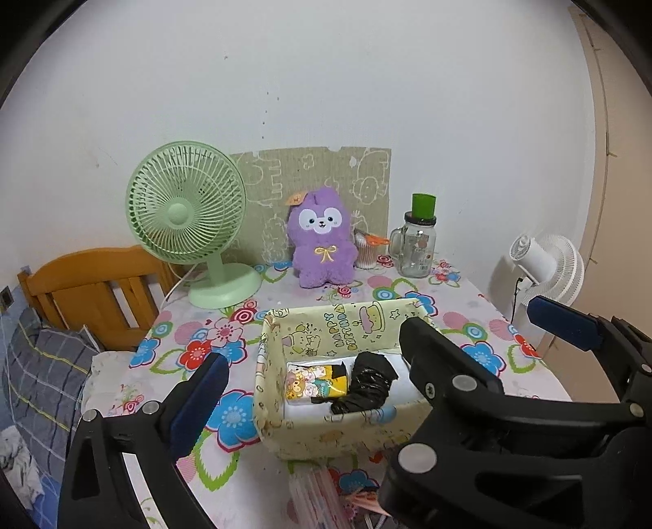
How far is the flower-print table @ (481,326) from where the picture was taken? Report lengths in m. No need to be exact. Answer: 0.40 m
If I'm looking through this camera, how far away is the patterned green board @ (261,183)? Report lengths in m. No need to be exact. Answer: 0.54 m
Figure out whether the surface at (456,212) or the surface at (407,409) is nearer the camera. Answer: the surface at (407,409)
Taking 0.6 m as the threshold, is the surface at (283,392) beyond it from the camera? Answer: no
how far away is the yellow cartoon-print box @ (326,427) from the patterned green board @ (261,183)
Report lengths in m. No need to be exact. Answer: 0.53 m
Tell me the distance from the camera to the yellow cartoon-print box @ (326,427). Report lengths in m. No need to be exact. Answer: 0.17 m
